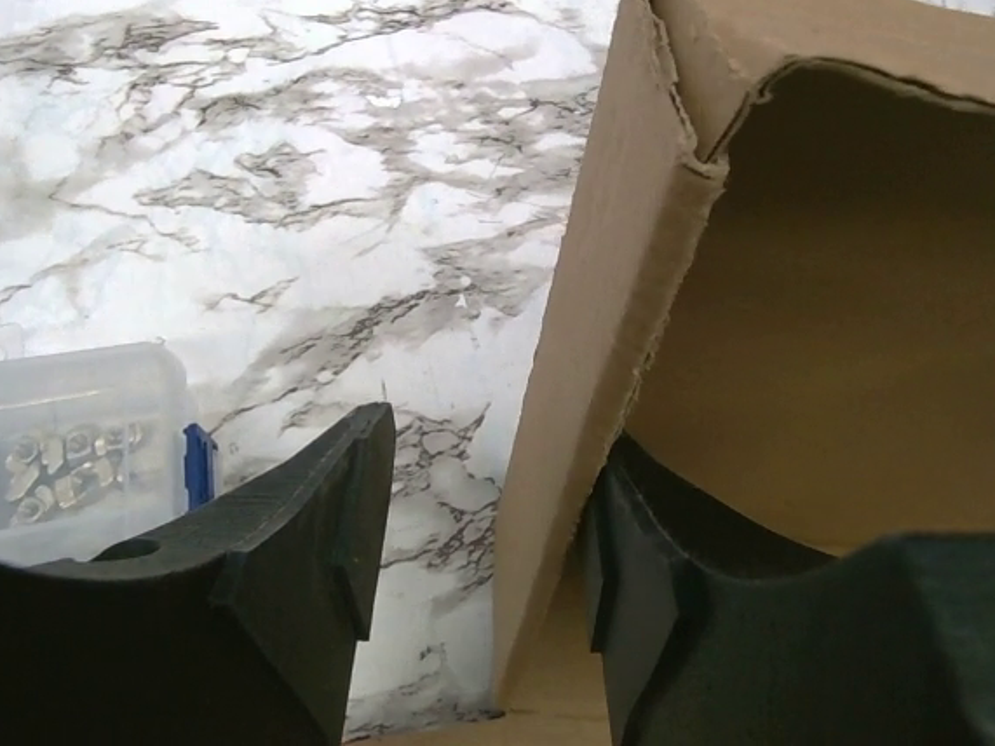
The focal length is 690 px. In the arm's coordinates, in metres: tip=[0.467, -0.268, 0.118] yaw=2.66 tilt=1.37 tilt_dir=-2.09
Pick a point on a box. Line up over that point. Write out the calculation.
Box: pixel (805, 297)
Going straight down, the gripper lands at: (451, 523)
Error right in the image ~ 0.073 m
Error up in the image ~ 0.028 m
Image right, in the arm's axes = (cos(yaw), sin(yaw)) = (cos(2.66), sin(2.66)) = (-0.886, 0.463)
Image up, in the arm's axes = (-sin(yaw), cos(yaw)) = (-0.463, -0.886)
Move = error right * image right + error up * image up = 0.073 * (-0.886, 0.463) + 0.028 * (-0.463, -0.886) = (-0.078, 0.009) m
Target = tip + move = (0.467, -0.268) + (-0.078, 0.009) = (0.389, -0.259) m
Distance to move = sqrt((-0.078)**2 + 0.009**2) = 0.079 m
Lined up before the move (within 0.02 m)? 0.079 >= 0.02, so no
